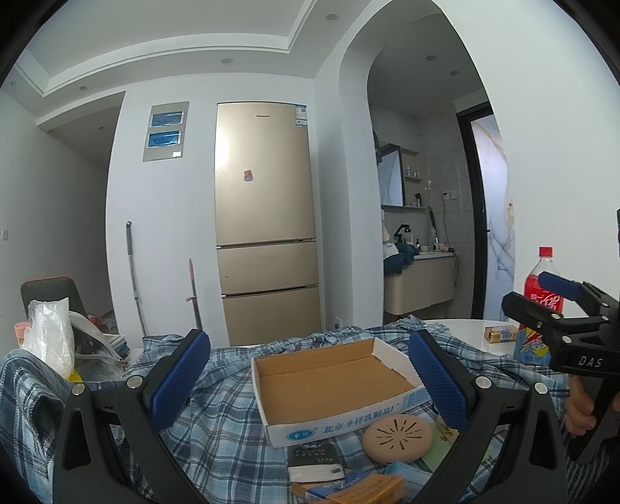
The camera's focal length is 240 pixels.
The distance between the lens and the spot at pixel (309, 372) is 0.392 metres.
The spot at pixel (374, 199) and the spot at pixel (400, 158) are 0.928 metres apart.
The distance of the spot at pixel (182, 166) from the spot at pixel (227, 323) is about 1.164 metres.
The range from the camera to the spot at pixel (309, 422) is 0.216 metres.
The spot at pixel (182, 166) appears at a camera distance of 1.449 metres.
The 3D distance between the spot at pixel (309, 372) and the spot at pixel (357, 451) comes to 0.198 metres.
